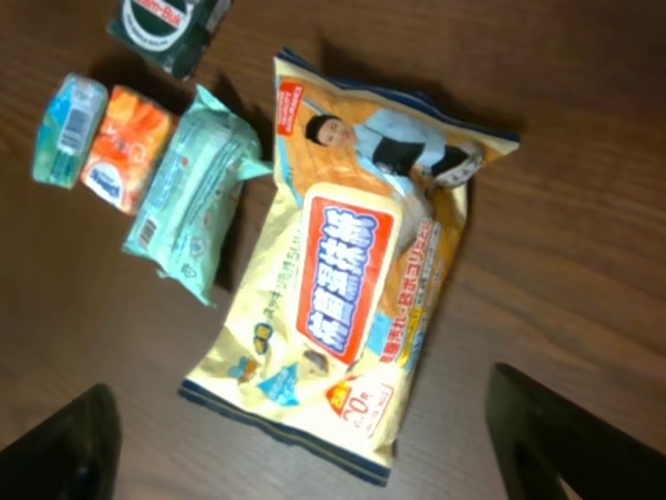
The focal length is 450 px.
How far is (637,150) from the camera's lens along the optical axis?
241 millimetres

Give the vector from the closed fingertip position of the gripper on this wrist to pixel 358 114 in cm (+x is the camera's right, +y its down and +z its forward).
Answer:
(2.2, -10.2, 13.4)

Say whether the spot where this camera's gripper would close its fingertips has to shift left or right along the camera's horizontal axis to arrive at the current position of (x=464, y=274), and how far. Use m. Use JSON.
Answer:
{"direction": "right", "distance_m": 0.083}

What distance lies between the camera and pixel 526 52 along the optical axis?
25.2 cm

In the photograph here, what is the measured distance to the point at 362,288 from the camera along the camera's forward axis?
23.0 cm

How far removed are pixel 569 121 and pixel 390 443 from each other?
0.664 feet

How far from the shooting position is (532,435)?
0.249ft

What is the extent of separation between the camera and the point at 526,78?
253mm

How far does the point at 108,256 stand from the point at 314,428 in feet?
0.661

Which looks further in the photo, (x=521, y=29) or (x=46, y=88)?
(x=46, y=88)

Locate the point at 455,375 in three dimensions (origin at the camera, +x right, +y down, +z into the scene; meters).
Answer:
(0.070, 0.073, 0.268)

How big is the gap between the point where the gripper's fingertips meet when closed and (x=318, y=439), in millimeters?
182

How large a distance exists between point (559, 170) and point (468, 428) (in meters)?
0.152

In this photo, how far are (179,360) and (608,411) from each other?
0.264 metres

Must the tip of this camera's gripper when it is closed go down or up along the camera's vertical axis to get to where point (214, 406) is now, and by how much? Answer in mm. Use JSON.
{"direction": "down", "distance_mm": 60}

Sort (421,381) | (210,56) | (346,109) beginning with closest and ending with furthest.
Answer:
1. (346,109)
2. (421,381)
3. (210,56)

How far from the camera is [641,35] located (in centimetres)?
23.9

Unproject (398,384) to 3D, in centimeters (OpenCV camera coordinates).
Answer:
(3.4, 7.2, 24.5)

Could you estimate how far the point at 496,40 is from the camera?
256mm

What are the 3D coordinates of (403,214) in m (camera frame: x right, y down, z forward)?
(0.033, -0.017, 0.220)

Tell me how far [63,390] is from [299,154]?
0.286 metres

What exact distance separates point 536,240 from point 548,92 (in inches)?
3.12

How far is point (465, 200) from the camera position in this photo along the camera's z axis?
0.822 feet

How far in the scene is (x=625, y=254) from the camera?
9.61 inches

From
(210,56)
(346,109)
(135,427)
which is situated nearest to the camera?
(346,109)

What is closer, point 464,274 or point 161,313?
point 464,274
